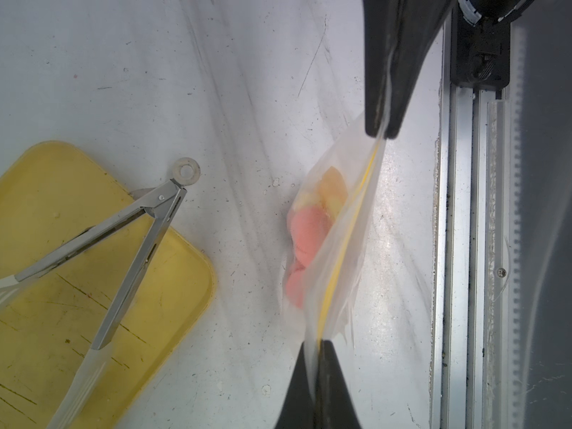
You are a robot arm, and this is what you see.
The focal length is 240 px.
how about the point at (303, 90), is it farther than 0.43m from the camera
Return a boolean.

false

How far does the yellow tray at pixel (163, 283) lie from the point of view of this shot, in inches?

About 9.9in from the camera.

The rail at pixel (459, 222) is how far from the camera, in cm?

It's roughly 25.4cm from the lens.

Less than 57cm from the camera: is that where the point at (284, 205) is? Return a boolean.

true

